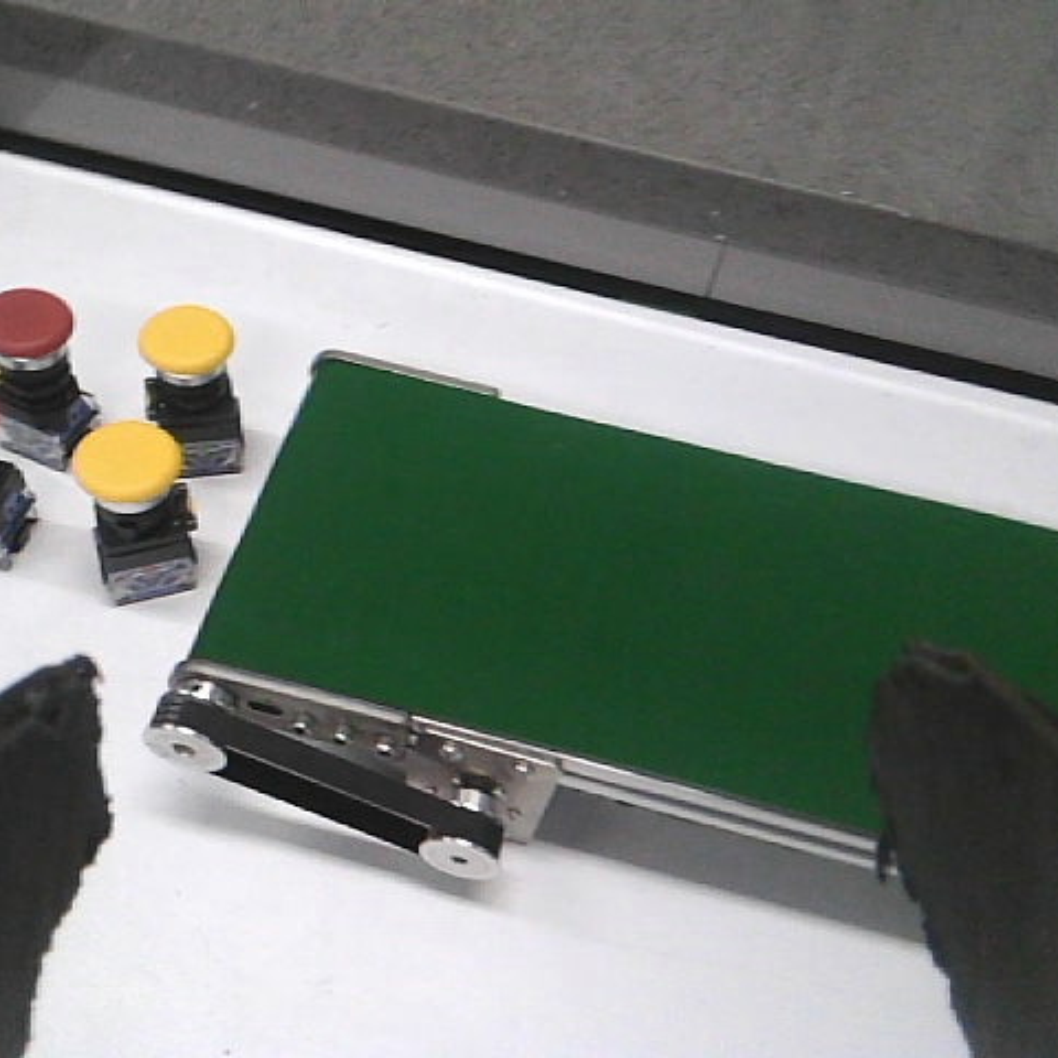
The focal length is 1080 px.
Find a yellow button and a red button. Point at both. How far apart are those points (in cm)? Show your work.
Yellow button: pixel (186, 340), depth ≈ 43.9 cm
Red button: pixel (23, 325), depth ≈ 43.2 cm
Difference across the image ≈ 6.3 cm
Depth difference = 43.9 − 43.2 = 0.7 cm
Straight-line distance = √(difference across the image² + depth difference²) = √(6.3² + 0.7²) = 6.3 cm
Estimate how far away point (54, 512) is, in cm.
46.8
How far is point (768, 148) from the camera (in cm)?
54.4
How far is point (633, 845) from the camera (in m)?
0.41
